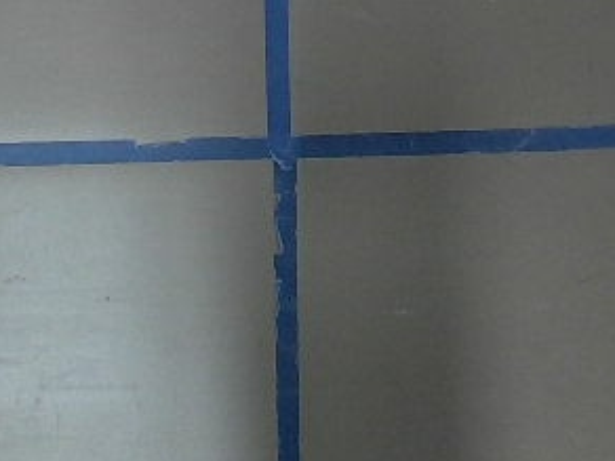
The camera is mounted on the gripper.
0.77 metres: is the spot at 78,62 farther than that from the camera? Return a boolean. False
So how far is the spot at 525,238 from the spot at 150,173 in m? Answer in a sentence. The estimated distance from the spot at 150,173 to the spot at 525,238 is 0.166 metres.
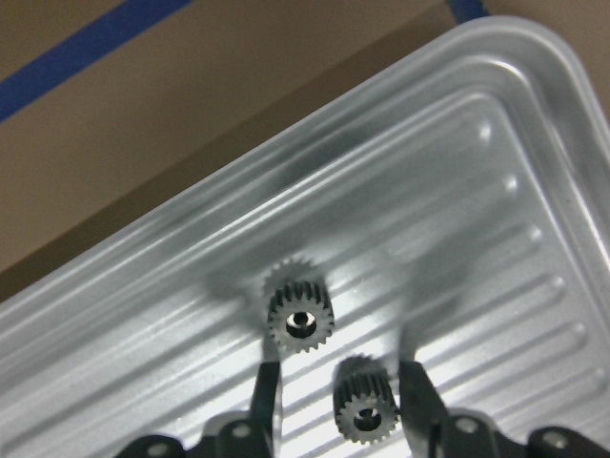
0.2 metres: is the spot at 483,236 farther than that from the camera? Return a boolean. False
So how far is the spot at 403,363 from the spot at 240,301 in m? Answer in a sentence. The estimated distance from the spot at 240,301 to the spot at 403,363 is 0.059 metres.
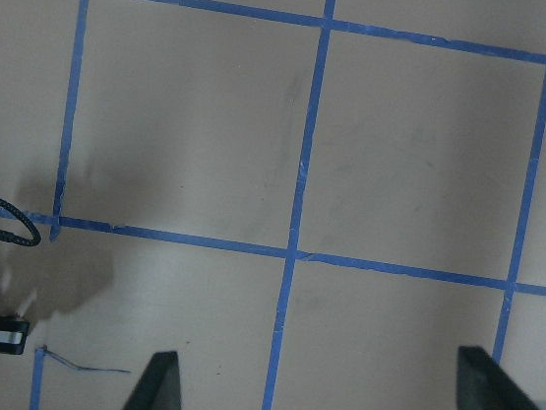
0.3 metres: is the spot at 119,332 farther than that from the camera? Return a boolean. True
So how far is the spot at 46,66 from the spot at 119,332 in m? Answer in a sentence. The estimated distance from the spot at 119,332 to the spot at 46,66 is 0.283 metres.
